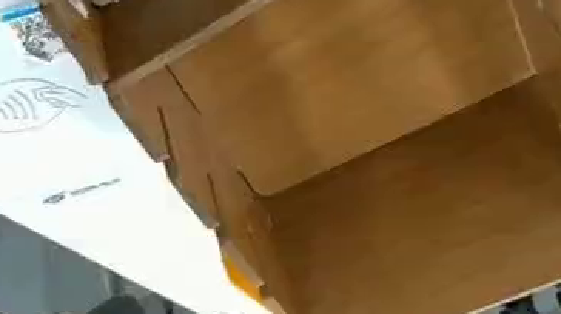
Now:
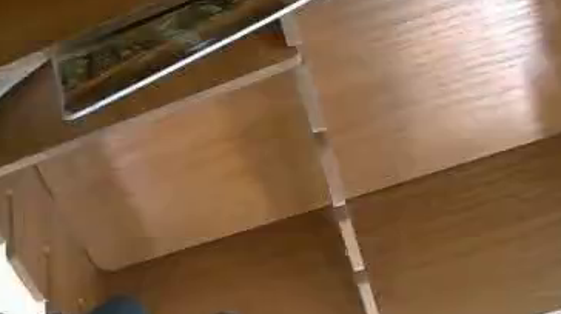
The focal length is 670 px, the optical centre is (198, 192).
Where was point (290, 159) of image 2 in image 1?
[481, 24]
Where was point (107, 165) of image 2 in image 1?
[260, 63]
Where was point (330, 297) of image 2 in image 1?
[551, 186]
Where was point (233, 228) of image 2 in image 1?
[411, 125]
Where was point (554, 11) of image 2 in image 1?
out of view
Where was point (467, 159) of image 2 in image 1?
out of view
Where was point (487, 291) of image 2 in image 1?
out of view
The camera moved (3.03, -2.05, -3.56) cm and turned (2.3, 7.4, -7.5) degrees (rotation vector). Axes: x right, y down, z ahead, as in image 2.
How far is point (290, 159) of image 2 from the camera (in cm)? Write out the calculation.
Same point in image 1: (481, 24)
Lens distortion: small
Corrected for the turn = (481, 24) rotated by (-2.3, -7.4, 7.5) degrees = (399, 90)
Shift in x = 399 - 290 = 109 px
Pixels from centre = 399 - 198 = 201 px
Depth = (focal length * move right - pixels from centre * move ahead) / shift = (670 * 3.03 - 201 * (-3.56)) / 109 = (2030.1 - (-715.56)) / 109 = 2745.66 / 109 = 25.2 cm
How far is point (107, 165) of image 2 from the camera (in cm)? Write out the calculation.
Same point in image 1: (260, 63)
Lens distortion: small
Corrected for the turn = (260, 63) rotated by (-2.3, -7.4, 7.5) degrees = (188, 95)
Shift in x = 188 - 107 = 81 px
Pixels from centre = 188 - 198 = -10 px
Depth = (focal length * move right - pixels from centre * move ahead) / shift = (670 * 3.03 - (-10) * (-3.56)) / 81 = (2030.1 - 35.6) / 81 = 1994.5 / 81 = 24.6 cm
